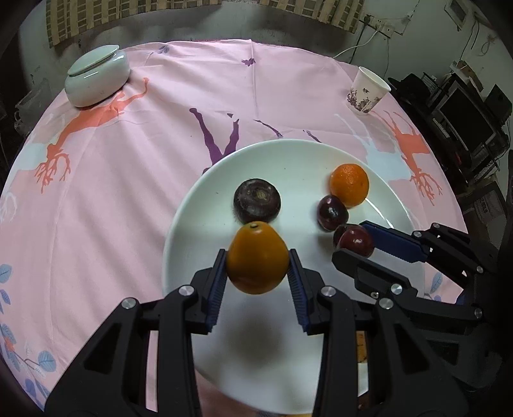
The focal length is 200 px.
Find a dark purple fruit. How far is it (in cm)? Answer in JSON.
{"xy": [257, 200], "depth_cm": 16.1}
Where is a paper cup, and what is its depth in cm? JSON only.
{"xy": [367, 90], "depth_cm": 26.6}
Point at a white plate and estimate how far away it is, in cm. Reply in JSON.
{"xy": [192, 218], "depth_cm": 14.5}
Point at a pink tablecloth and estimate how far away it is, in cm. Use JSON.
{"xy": [128, 154], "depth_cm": 18.8}
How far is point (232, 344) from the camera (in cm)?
12.2
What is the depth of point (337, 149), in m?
0.201
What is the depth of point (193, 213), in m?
0.145
